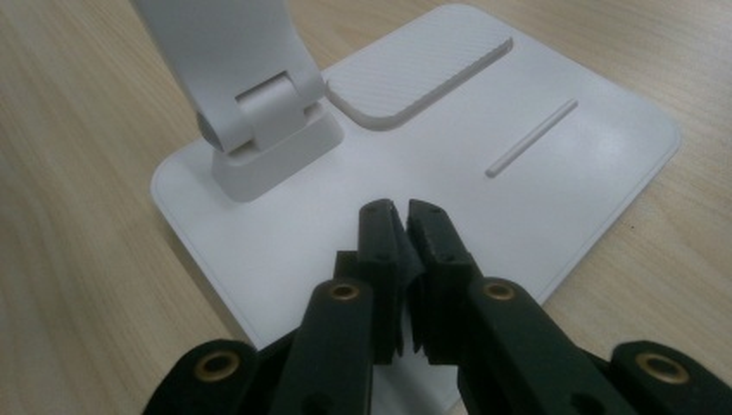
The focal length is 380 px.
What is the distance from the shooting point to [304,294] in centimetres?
10.7

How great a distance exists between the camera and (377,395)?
0.094 meters

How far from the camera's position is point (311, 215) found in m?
0.120

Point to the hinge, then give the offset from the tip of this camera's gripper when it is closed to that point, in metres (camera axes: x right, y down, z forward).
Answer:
(266, 121), offset (-0.038, -0.034, -0.001)

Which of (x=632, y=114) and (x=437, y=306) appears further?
(x=632, y=114)

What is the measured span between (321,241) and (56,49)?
203 mm

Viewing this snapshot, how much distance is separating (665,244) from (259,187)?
14.3 centimetres

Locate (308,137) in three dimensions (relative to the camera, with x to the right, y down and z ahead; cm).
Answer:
(-1.9, -2.4, 12.5)

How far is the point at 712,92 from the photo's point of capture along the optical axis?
0.578 ft

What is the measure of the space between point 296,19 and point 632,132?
0.182m

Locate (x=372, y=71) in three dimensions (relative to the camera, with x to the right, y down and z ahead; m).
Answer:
(0.003, -0.056, 0.152)

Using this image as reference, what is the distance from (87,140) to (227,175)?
93mm

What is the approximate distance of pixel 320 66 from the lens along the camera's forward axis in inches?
7.63

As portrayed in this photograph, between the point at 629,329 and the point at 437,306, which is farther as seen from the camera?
the point at 629,329

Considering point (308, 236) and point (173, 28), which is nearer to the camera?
point (173, 28)

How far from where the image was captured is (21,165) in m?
0.157

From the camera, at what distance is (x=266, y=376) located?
60 millimetres

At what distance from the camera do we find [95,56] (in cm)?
19.8
